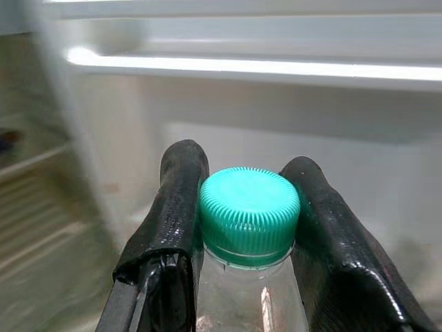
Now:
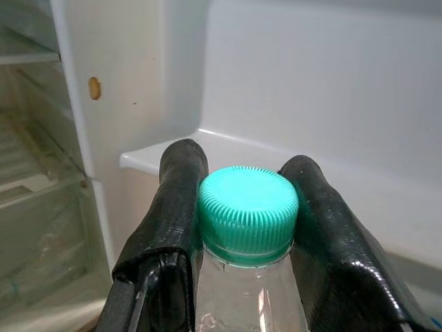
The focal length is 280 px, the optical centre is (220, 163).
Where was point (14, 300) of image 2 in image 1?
[68, 314]
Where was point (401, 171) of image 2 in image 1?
hidden
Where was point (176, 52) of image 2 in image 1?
[155, 164]
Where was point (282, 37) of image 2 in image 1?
[209, 158]
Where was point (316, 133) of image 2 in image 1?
hidden
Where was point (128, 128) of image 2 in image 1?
[134, 210]
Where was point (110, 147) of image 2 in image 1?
[126, 223]
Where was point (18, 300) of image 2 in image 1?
[71, 313]
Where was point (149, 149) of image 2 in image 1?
hidden
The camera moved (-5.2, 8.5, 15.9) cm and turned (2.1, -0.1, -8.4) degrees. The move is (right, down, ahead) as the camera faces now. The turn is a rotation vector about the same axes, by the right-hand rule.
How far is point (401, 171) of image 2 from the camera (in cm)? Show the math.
Match in image 1: hidden, so can't triangulate
Depth ≈ 17.8 cm
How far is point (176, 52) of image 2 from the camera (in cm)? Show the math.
Match in image 1: (155, 164)
Lens distortion: small
Corrected for the turn = (155, 164) rotated by (-2.1, 0.1, 8.4) degrees = (155, 165)
Shift in y = 165 - 52 = 113 px
Pixels from centre = 165 - 163 = 2 px
Depth = (focal length · move down - pixels from centre · move ahead) / shift = (280 · 8.5 - 2 · 15.9) / 113 = (2380 - 31.8) / 113 = 2348.2 / 113 = 20.8 cm
